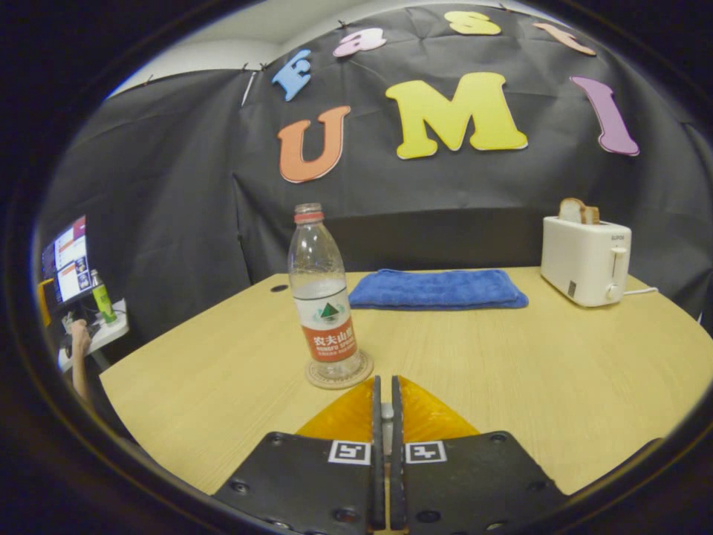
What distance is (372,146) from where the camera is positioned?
65.6 centimetres

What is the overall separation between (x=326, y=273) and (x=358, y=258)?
1.698 ft

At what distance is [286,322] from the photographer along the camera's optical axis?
18.79 inches

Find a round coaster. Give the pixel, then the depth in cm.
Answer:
(338, 383), 25.9 cm

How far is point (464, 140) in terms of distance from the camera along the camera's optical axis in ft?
1.655

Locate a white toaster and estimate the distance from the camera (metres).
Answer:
(585, 260), 0.264 metres

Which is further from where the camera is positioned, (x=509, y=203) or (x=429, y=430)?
(x=509, y=203)

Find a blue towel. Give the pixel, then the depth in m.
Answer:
[438, 288], 0.470 m

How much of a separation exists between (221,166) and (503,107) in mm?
1133

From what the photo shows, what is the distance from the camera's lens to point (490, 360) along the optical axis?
24.6 centimetres

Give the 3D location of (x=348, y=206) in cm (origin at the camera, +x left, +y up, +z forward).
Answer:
(2.8, 21.8, 72.9)

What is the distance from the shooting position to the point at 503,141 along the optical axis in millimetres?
445

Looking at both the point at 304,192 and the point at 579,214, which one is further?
the point at 304,192

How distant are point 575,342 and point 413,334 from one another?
0.841ft

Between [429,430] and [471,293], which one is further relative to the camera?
[471,293]

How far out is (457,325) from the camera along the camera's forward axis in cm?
35.1

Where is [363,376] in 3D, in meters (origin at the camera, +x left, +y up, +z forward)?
(-0.005, -0.150, 0.264)

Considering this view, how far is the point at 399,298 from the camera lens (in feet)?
1.502

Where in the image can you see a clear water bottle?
(323, 297)

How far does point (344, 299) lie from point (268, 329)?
0.910ft

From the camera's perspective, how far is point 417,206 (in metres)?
0.621
